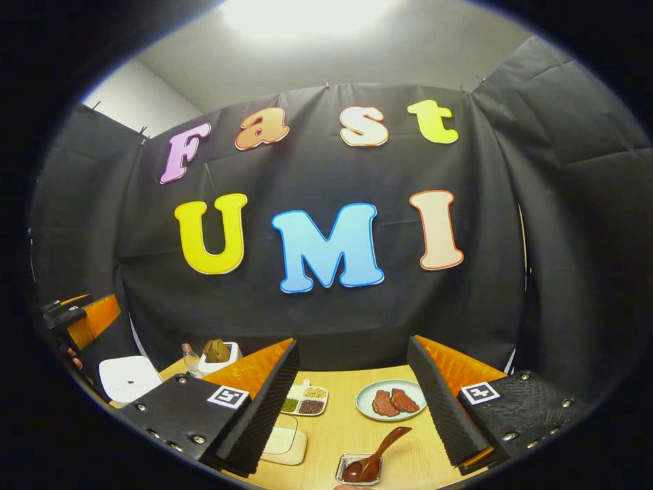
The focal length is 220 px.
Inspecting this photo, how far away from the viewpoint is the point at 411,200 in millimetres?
667

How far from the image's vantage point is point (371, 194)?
68.3 centimetres

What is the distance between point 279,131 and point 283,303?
71.1cm

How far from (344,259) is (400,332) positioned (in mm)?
351

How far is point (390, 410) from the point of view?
1.279 feet

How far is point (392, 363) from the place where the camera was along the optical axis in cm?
66.8

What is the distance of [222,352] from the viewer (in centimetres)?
54.2

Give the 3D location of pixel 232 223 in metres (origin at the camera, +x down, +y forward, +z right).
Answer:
(-0.087, 0.724, -0.334)

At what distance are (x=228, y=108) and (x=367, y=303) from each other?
1135mm

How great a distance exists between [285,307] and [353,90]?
1.017m

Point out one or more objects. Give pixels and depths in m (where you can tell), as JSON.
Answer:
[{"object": "toaster", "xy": [218, 356], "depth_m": 0.517}, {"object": "plate", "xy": [365, 407], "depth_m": 0.432}, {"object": "wooden spoon", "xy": [372, 462]}, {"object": "divided dish", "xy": [304, 400], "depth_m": 0.495}, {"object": "bottle", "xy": [188, 358], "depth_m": 0.489}, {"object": "small clear dish", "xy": [341, 467]}]

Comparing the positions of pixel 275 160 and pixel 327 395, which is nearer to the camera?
pixel 327 395

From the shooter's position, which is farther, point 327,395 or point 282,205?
point 282,205

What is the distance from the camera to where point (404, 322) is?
666mm

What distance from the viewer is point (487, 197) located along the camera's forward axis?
1.998ft

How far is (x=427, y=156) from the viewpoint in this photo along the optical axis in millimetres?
664

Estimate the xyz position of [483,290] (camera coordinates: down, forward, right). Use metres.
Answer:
(0.183, 0.616, 0.558)
